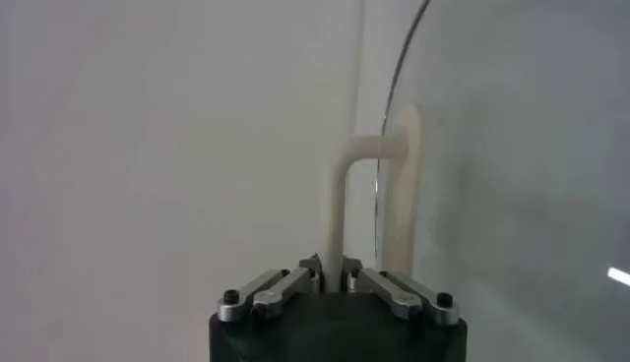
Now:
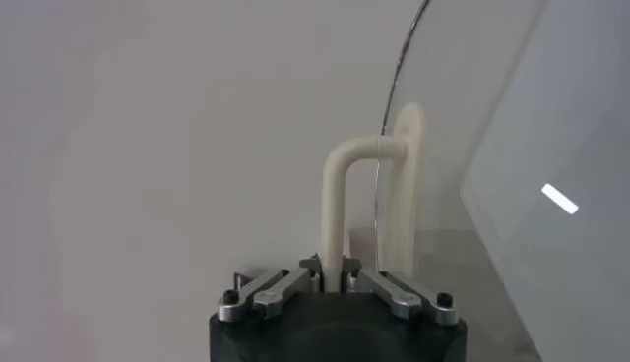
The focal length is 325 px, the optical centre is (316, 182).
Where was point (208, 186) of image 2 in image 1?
[59, 282]
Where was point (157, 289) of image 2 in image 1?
out of view
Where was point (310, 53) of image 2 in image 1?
[149, 104]
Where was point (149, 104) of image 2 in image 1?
out of view
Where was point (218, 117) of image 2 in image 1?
[58, 191]
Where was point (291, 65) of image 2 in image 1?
[132, 119]
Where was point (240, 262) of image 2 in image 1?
out of view
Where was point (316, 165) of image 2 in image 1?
[185, 233]
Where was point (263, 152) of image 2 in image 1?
[120, 227]
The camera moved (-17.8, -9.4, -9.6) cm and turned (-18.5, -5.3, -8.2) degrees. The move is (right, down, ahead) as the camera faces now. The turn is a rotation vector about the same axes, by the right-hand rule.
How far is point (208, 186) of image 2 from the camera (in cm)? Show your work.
Match in image 1: (59, 282)
Lens distortion: small
With the camera's turn undone = (59, 282) rotated by (18.5, 5.3, 8.2) degrees = (107, 140)
Parallax in x = 107 - 208 = -101 px
Pixels from centre = 107 - 316 = -209 px
Depth = (focal length * move right - pixels from centre * move ahead) / parallax = (325 * (-17.8) - (-209) * (-9.6)) / (-101) = (-5785 - 2006.4) / (-101) = -7791.4 / (-101) = 77.1 cm
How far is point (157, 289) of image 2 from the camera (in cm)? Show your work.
Match in image 1: out of view, so can't triangulate
Depth ≈ 99.2 cm
